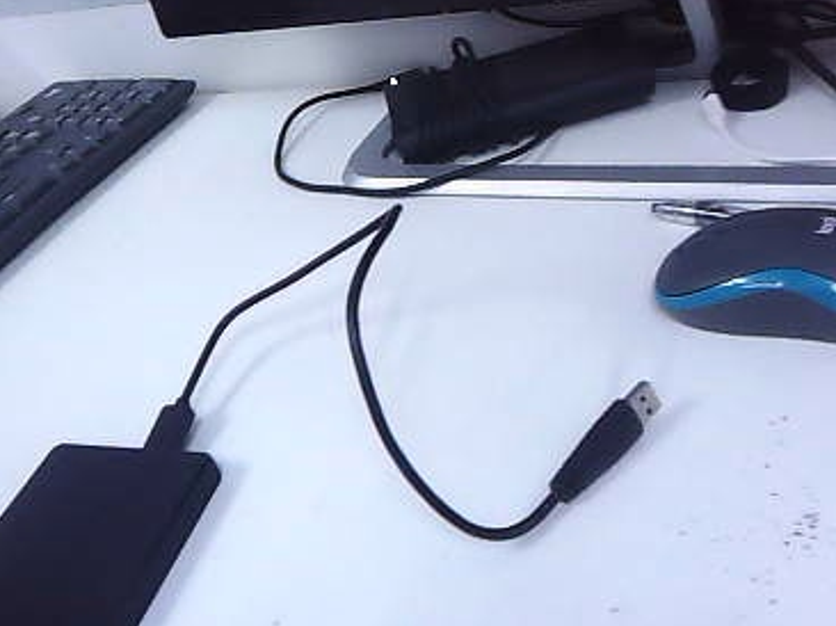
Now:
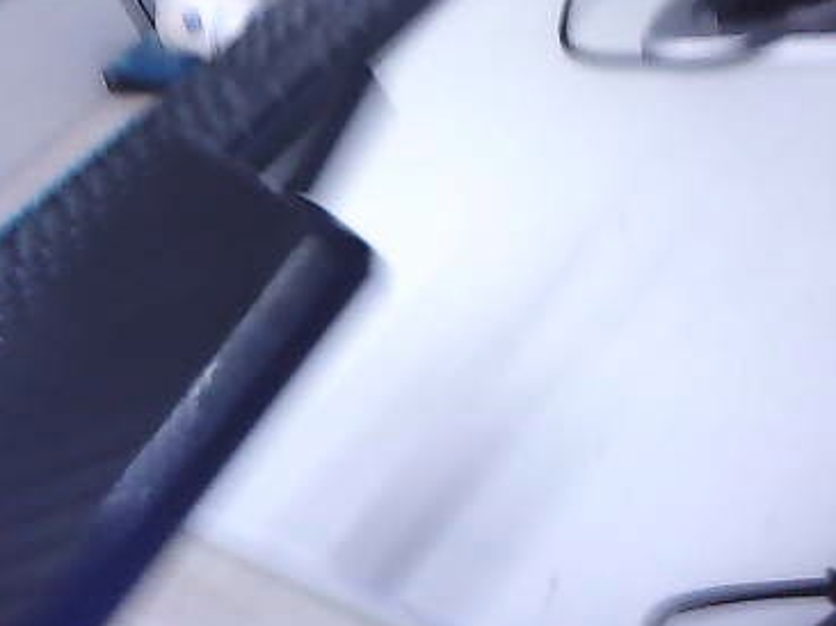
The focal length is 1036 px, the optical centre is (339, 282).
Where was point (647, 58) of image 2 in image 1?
[347, 188]
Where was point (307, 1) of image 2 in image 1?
[40, 121]
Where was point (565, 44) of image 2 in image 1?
[279, 173]
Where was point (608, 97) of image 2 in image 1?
[318, 220]
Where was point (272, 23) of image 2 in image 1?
[5, 140]
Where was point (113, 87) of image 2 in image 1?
out of view
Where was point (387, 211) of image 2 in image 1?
[122, 315]
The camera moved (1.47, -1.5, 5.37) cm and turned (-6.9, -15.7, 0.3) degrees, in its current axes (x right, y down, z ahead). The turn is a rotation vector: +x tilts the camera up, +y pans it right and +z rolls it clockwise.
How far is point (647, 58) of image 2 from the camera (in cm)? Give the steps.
Match in image 1: (347, 188)
Lens distortion: small
Without the rotation = (347, 188) rotated by (6.9, 15.7, -0.3) degrees = (641, 52)
Parallax in x = 641 - 647 = -6 px, too small to triangulate
Depth ~ 51.3 cm
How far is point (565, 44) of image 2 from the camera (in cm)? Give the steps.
Match in image 1: (279, 173)
Lens distortion: small
Without the rotation = (279, 173) rotated by (6.9, 15.7, -0.3) degrees = (568, 39)
Parallax in y = 39 - 44 = -5 px, too small to triangulate
Depth ~ 55.9 cm
